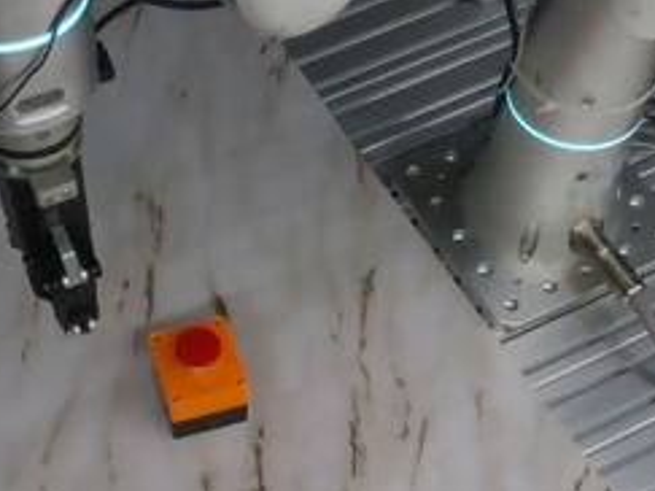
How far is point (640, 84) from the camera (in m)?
1.03
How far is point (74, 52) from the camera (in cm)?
71.7
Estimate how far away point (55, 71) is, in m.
0.71
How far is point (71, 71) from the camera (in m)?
0.73
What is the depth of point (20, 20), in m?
0.67
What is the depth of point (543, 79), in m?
1.04
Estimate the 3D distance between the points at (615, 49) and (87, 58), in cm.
46.3
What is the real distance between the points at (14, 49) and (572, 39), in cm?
50.1
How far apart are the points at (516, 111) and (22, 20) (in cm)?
55.6
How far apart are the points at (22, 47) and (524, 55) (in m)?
0.52
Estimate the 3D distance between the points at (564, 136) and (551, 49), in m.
0.09
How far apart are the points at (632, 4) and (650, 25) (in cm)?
3.9
